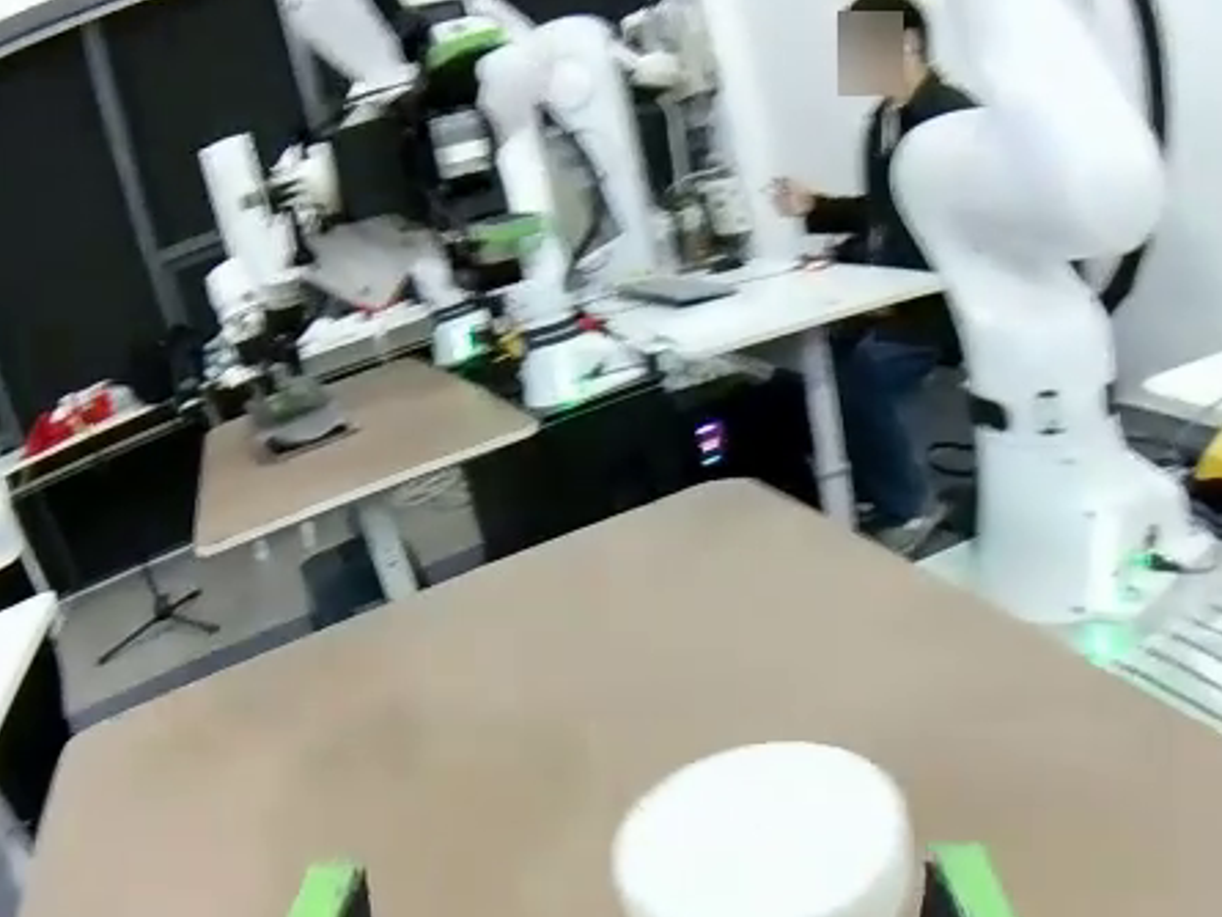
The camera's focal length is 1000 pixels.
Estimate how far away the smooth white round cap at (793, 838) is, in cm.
17.3
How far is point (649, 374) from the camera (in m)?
1.792
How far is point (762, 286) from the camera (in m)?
2.199
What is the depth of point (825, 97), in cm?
368.7
